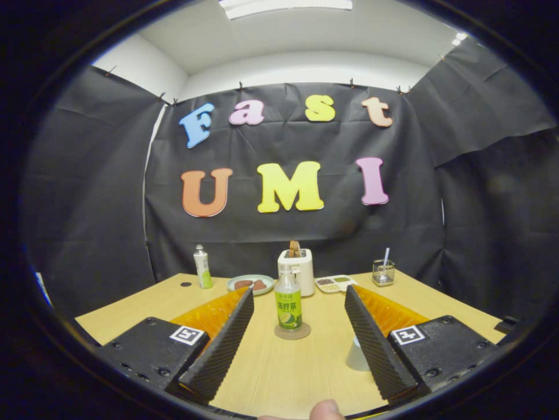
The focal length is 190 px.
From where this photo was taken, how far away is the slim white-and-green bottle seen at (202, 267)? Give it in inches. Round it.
28 in
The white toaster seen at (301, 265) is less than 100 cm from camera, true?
yes
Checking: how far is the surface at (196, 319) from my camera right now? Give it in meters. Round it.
0.09 m
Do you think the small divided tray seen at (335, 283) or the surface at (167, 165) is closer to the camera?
the small divided tray seen at (335, 283)
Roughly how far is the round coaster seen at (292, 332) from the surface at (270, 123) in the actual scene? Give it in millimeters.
1116 mm
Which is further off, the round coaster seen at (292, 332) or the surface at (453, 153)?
the surface at (453, 153)
